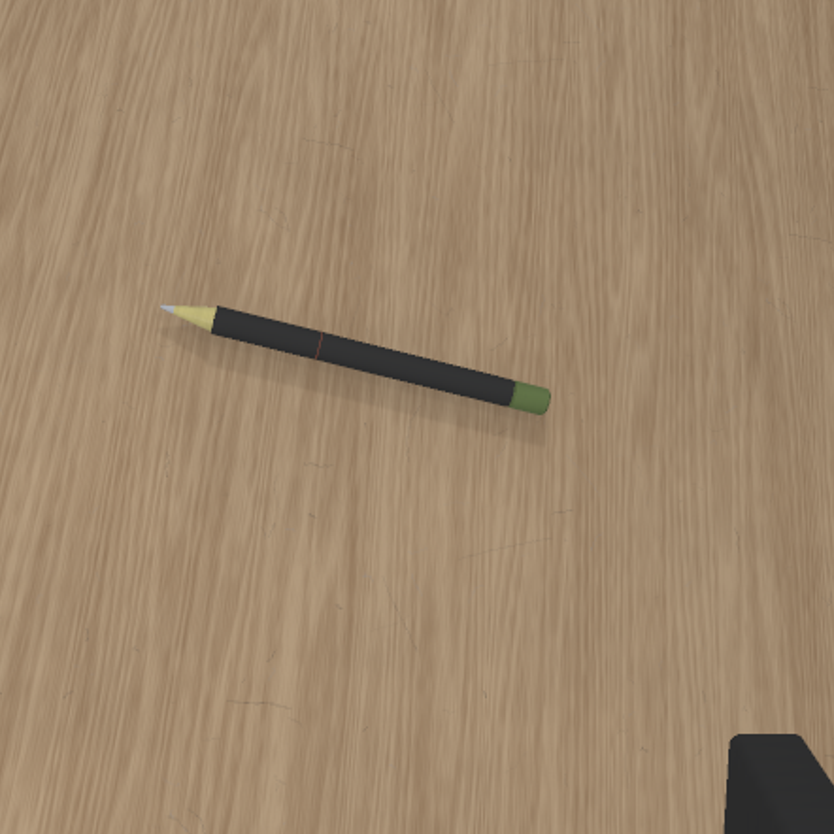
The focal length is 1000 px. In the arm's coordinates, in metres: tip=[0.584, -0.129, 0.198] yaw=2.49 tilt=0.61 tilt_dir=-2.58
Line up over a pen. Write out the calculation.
Pen: pixel (366, 357)
Spot straight below the gripper: (226, 764)
Error right in the picture ≈ 0.041 m
Error up in the picture ≈ 0.136 m
Picture right, in the arm's axes = (cos(yaw), sin(yaw)) = (cos(2.49), sin(2.49)) = (-0.795, 0.606)
Picture up, in the arm's axes = (-sin(yaw), cos(yaw)) = (-0.606, -0.795)
Move = error right × picture right + error up × picture up = 0.041 × (-0.795, 0.606) + 0.136 × (-0.606, -0.795) = (-0.115, -0.083) m
Goal = tip + move = (0.584, -0.129) + (-0.115, -0.083) = (0.469, -0.212) m
Length of the move = √((-0.115)² + (-0.083)²) = 0.142 m
Lined up already (within 0.02 m)? 0.142 ≥ 0.02, so no
